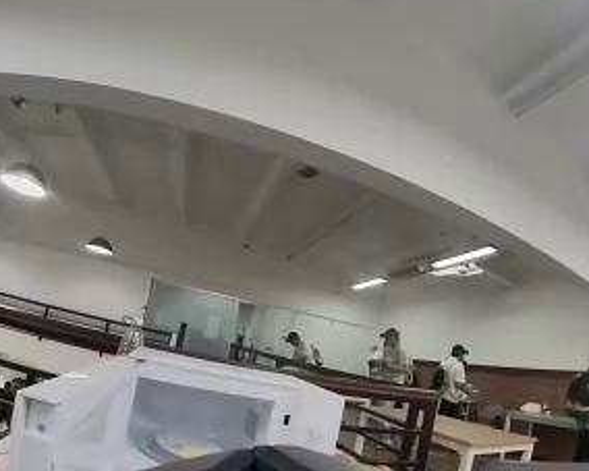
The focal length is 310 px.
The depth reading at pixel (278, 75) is 1.7 meters.
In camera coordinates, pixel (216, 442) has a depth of 0.5 meters.
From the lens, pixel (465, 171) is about 2.1 meters away.
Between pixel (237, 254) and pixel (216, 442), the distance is 4.3 meters.
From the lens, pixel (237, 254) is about 4.7 meters away.
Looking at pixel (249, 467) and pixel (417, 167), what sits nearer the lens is pixel (249, 467).
